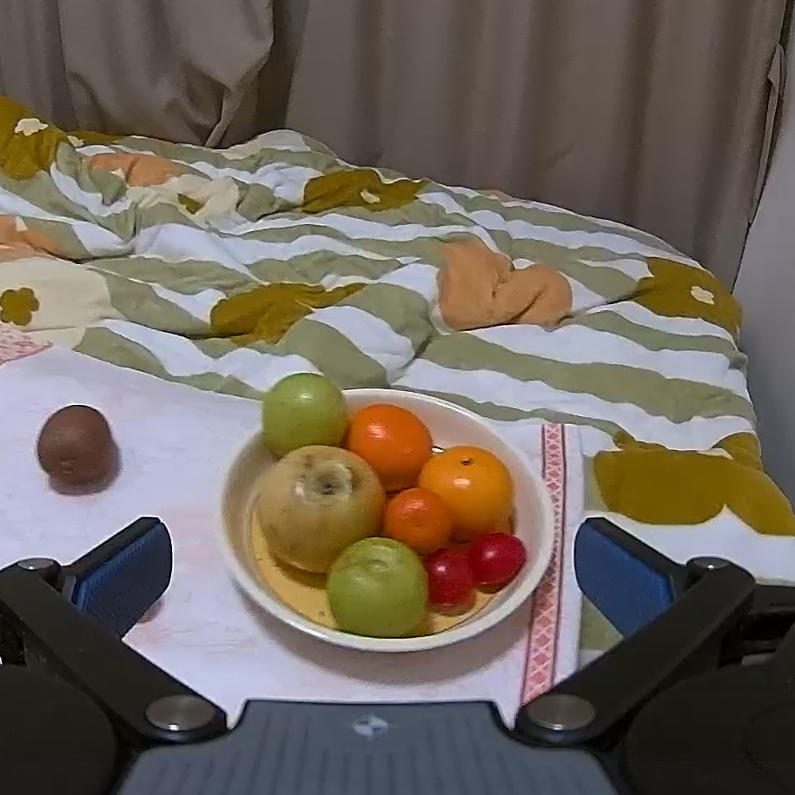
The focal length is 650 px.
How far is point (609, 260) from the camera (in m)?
1.080
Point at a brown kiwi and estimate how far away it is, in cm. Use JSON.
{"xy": [76, 445], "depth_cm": 38.8}
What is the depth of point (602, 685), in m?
0.061
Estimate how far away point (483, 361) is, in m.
0.878
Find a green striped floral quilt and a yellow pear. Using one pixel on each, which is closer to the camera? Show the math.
Green striped floral quilt: pixel (323, 270), depth: about 99.7 cm
Yellow pear: pixel (321, 506), depth: about 33.4 cm
Depths: 33.4 < 99.7
Answer: yellow pear
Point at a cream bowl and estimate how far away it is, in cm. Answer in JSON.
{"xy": [533, 532], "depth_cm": 37.1}
